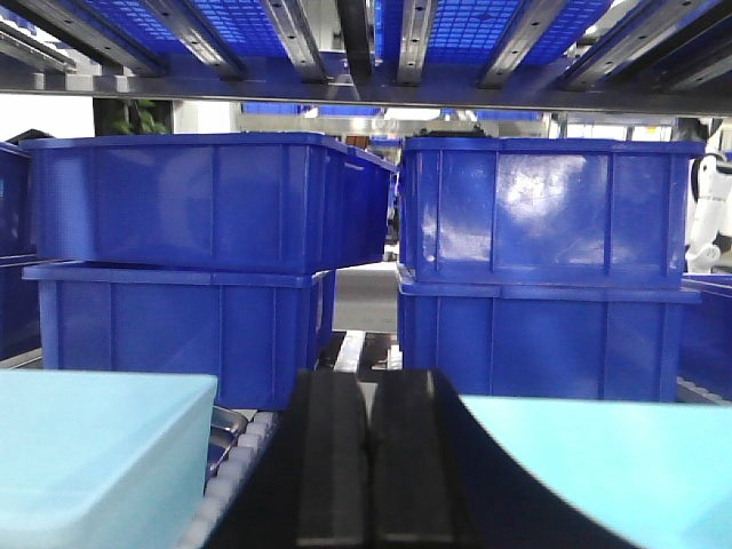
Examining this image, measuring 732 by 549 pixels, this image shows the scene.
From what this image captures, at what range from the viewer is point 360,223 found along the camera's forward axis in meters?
0.846

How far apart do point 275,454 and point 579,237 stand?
25.57 inches

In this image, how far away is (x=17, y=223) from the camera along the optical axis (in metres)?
0.853

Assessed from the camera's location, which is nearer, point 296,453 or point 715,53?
point 296,453

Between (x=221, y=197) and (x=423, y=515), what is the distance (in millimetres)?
652

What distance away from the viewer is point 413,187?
0.693 metres

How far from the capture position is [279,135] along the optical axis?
671 mm

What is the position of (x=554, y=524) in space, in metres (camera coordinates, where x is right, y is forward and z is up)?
(0.023, 0.069, -0.033)

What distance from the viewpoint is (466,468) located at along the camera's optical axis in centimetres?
8.3

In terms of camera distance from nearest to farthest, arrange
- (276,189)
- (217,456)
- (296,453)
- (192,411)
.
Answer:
(296,453), (192,411), (217,456), (276,189)

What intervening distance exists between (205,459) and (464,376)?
13.90 inches

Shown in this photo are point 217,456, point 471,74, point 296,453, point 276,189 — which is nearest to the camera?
point 296,453

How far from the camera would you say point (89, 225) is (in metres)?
0.725

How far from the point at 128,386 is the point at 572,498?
0.340 metres

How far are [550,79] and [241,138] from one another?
54.6cm

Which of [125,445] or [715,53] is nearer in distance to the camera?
[125,445]

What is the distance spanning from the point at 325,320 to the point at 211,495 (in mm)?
371

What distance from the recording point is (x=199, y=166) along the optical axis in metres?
0.694

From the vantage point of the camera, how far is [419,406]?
101mm

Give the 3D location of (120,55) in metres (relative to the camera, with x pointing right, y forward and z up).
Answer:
(-0.386, 0.899, 0.316)

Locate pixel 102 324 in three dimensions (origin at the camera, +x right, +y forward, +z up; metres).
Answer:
(-0.323, 0.699, -0.084)

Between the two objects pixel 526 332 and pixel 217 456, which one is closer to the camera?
pixel 217 456

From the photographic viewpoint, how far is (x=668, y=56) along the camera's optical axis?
0.806 meters
